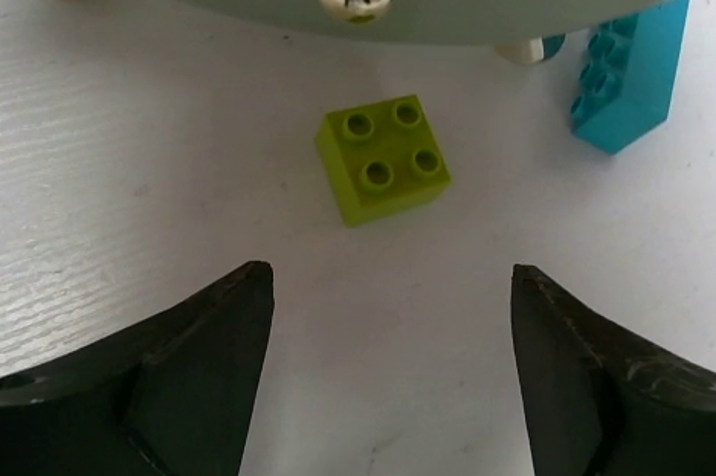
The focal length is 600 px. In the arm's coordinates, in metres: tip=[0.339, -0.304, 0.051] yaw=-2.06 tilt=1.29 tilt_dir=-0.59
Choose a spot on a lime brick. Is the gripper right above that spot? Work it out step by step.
Lime brick: at (382, 159)
Spot straight below the gripper: (353, 309)
Gap right in the image ≈ 0.002 m
Gap up in the image ≈ 0.039 m
Image right, in the arm's axes = (cos(yaw), sin(yaw)) = (cos(-2.06), sin(-2.06)) = (-0.470, -0.883)
Image up, in the arm's axes = (-sin(yaw), cos(yaw)) = (0.883, -0.470)
Move = gap right × image right + gap up × image up = 0.002 × (-0.470, -0.883) + 0.039 × (0.883, -0.470) = (0.033, -0.020) m
Goal = tip + move = (0.339, -0.304) + (0.033, -0.020) = (0.372, -0.324) m
Length of the move = √(0.033² + (-0.020)²) = 0.039 m
Lined up (within 0.02 m)? 0.039 ≥ 0.02, so no
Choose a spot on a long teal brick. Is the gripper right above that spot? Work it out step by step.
Long teal brick: at (632, 72)
Spot straight below the gripper: (353, 309)
Gap right in the image ≈ 0.087 m
Gap up in the image ≈ 0.081 m
Image right, in the arm's axes = (cos(yaw), sin(yaw)) = (cos(-2.06), sin(-2.06)) = (-0.470, -0.883)
Image up, in the arm's axes = (-sin(yaw), cos(yaw)) = (0.883, -0.470)
Move = gap right × image right + gap up × image up = 0.087 × (-0.470, -0.883) + 0.081 × (0.883, -0.470) = (0.031, -0.115) m
Goal = tip + move = (0.339, -0.304) + (0.031, -0.115) = (0.370, -0.419) m
Length of the move = √(0.031² + (-0.115)²) = 0.119 m
Lined up (within 0.02 m)? 0.119 ≥ 0.02, so no
